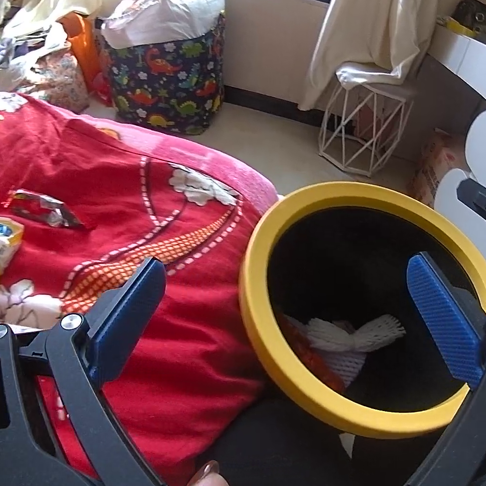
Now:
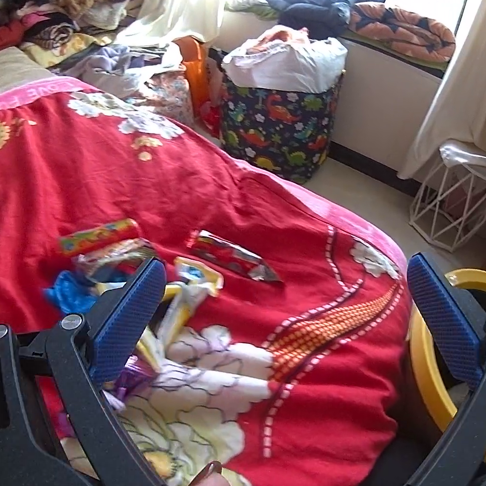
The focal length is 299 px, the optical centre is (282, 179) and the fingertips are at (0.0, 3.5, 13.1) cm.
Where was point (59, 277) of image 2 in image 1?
out of view
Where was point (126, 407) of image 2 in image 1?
out of view
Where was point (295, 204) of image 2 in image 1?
[107, 142]
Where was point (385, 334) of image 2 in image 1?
[206, 272]
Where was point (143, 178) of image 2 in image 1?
out of view
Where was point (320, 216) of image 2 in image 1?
[136, 149]
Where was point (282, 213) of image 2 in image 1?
[92, 153]
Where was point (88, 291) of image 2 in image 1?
out of view
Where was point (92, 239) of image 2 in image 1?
out of view
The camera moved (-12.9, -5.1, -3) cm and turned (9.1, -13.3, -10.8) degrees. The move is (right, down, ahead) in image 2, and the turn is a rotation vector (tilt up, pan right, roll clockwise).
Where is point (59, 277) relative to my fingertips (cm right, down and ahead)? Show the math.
In image 1: out of view, so can't triangulate
Estimated depth: about 17.6 cm
Right of the camera: about -17.5 cm
Down from the camera: about 7.8 cm
Offset = (right, down, depth) - fingertips = (-17.5, 7.8, 17.6) - (0.0, 3.5, 13.1) = (-17.5, 4.3, 4.5) cm
Between the fingers? no
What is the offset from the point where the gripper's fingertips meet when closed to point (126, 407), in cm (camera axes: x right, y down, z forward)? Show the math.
In image 1: out of view, so can't triangulate
Estimated depth: about 13.7 cm
Right of the camera: about -10.7 cm
Down from the camera: about 15.6 cm
Offset = (right, down, depth) - fingertips = (-10.7, 15.6, 13.7) - (0.0, 3.5, 13.1) = (-10.7, 12.1, 0.6) cm
Between the fingers? no
